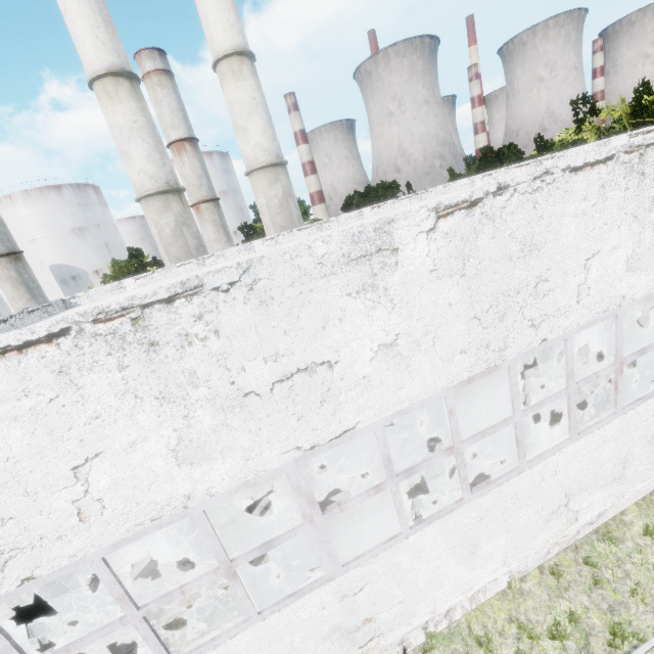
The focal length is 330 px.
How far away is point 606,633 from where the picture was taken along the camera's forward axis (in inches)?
232

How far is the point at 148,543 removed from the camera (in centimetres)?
1060

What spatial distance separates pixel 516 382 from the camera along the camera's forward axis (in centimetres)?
573

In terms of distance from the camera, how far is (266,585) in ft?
27.2

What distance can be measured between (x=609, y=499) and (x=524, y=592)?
2.89m

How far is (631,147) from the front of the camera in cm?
529

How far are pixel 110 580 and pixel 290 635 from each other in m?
3.04

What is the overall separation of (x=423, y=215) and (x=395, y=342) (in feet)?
5.89

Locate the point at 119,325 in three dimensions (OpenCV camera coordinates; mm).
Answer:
(-2275, -17, 3578)

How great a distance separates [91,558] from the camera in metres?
4.09

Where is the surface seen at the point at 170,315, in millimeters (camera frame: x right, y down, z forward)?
(-1782, -134, 3715)

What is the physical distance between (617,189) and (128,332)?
7.60 m

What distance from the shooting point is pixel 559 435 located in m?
7.00

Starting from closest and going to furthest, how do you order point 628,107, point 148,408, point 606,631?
point 148,408, point 606,631, point 628,107

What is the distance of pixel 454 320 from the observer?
4.96 m

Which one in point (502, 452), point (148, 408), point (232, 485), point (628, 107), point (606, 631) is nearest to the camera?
point (148, 408)

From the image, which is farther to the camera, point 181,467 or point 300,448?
point 300,448

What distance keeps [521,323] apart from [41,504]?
7.01 metres

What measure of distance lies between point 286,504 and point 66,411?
8559mm

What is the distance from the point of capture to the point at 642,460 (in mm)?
7504

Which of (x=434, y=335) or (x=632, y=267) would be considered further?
(x=632, y=267)

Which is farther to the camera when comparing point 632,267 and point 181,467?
point 632,267

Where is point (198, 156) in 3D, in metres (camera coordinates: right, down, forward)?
(-24.06, -31.92, 61.34)
